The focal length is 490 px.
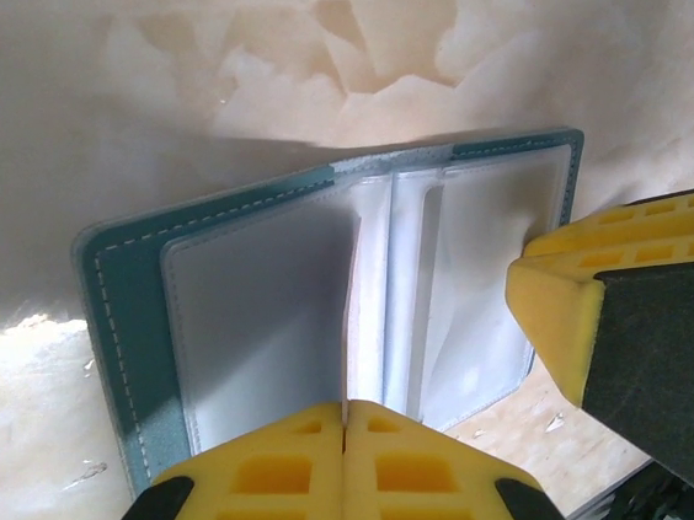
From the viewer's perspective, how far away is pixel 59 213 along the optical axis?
0.298 feet

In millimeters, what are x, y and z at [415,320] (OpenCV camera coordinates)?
(20, 18, 145)

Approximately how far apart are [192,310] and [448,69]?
0.088m

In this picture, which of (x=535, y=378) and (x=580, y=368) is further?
(x=535, y=378)

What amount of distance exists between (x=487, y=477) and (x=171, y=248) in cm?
7.2

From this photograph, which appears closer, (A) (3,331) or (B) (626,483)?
(A) (3,331)

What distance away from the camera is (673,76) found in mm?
183

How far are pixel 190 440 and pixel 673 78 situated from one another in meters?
0.209

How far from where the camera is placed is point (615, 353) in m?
0.111

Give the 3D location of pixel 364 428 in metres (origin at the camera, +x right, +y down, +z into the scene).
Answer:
(0.003, 0.028, 0.080)

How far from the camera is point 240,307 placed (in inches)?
4.40

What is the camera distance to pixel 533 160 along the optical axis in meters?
0.152

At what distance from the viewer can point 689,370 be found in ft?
0.337

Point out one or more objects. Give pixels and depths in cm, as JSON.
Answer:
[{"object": "pale credit card", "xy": [352, 307], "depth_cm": 13.1}]

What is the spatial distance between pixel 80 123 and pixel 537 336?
4.71 inches

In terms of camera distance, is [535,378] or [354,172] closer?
[354,172]

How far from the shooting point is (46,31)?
79 millimetres

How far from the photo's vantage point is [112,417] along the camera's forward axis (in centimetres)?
10.8
